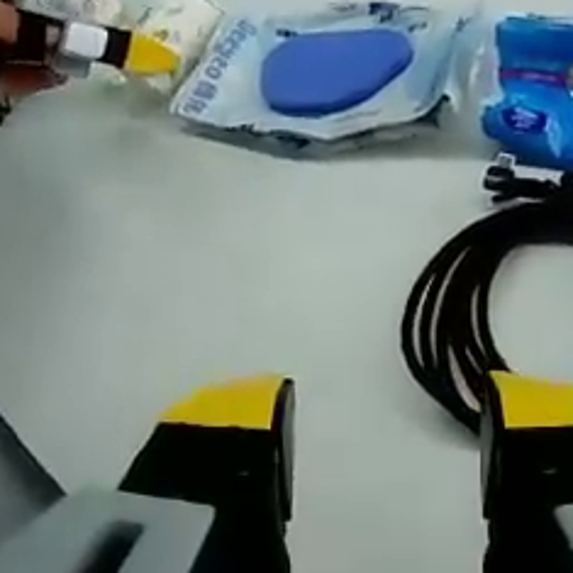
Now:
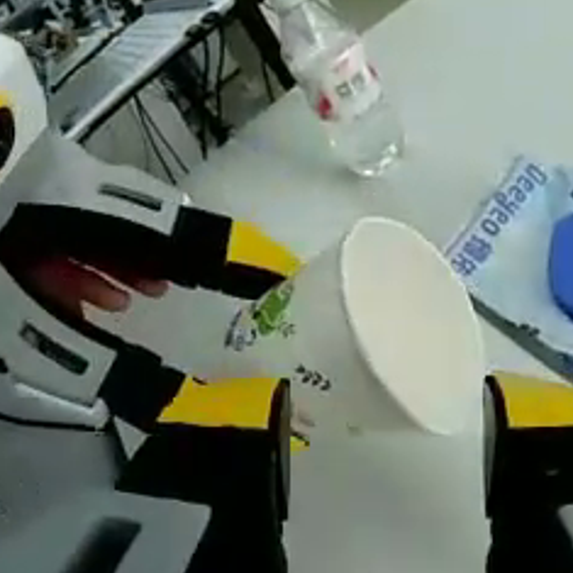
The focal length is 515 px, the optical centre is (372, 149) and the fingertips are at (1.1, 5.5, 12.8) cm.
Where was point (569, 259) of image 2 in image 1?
[277, 75]
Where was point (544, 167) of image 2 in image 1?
[254, 21]
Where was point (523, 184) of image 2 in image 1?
[236, 35]
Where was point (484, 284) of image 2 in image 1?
[211, 113]
